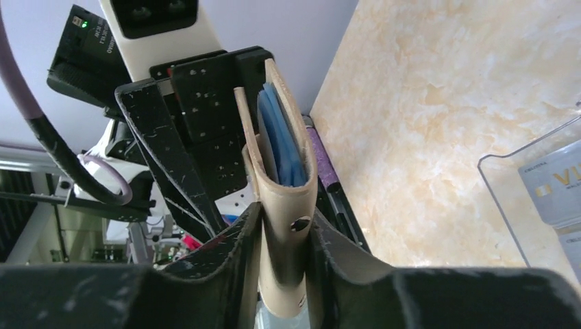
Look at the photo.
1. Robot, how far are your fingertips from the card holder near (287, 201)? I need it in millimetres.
roughly 50 millimetres
